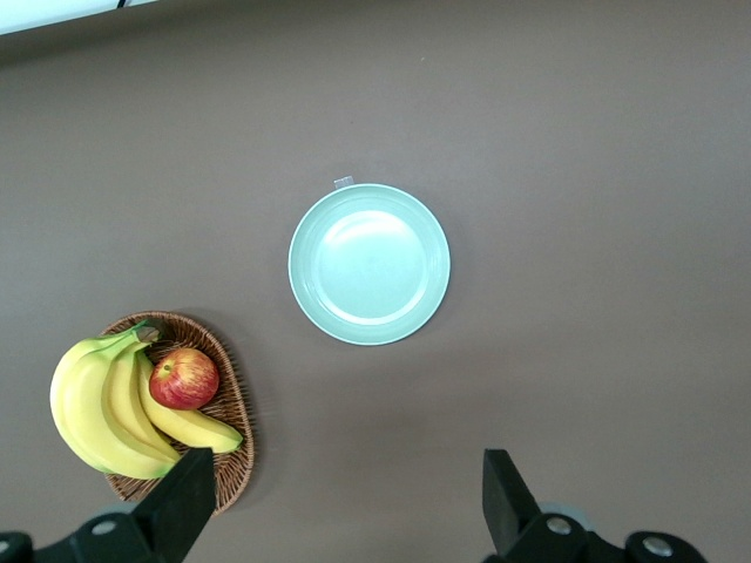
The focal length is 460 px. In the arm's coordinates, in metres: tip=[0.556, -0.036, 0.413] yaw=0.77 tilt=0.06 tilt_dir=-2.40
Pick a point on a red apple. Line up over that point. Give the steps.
Red apple: pixel (183, 381)
Spot straight below the gripper: (392, 307)
Error right in the image ≈ -0.243 m
Error up in the image ≈ -0.077 m
Image right, in the arm's axes = (cos(yaw), sin(yaw)) = (cos(0.77), sin(0.77)) = (0.718, 0.696)
Image up, in the arm's axes = (-sin(yaw), cos(yaw)) = (-0.696, 0.718)
Move = error right × image right + error up × image up = -0.243 × (0.718, 0.696) + (-0.077) × (-0.696, 0.718) = (-0.121, -0.224) m
Target = tip + move = (0.556, -0.036) + (-0.121, -0.224) = (0.435, -0.260) m
Distance to move = √((-0.121)² + (-0.224)²) = 0.255 m
Lined up before the move (within 0.02 m)? 0.255 ≥ 0.02, so no
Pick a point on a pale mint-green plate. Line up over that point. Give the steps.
Pale mint-green plate: pixel (369, 249)
Spot straight below the gripper: (392, 307)
Error right in the image ≈ -0.029 m
Error up in the image ≈ 0.074 m
Image right, in the arm's axes = (cos(yaw), sin(yaw)) = (cos(0.77), sin(0.77)) = (0.718, 0.696)
Image up, in the arm's axes = (-sin(yaw), cos(yaw)) = (-0.696, 0.718)
Move = error right × image right + error up × image up = -0.029 × (0.718, 0.696) + 0.074 × (-0.696, 0.718) = (-0.072, 0.033) m
Target = tip + move = (0.556, -0.036) + (-0.072, 0.033) = (0.484, -0.003) m
Distance to move = √((-0.072)² + 0.033²) = 0.079 m
Lined up before the move (within 0.02 m)? 0.079 ≥ 0.02, so no
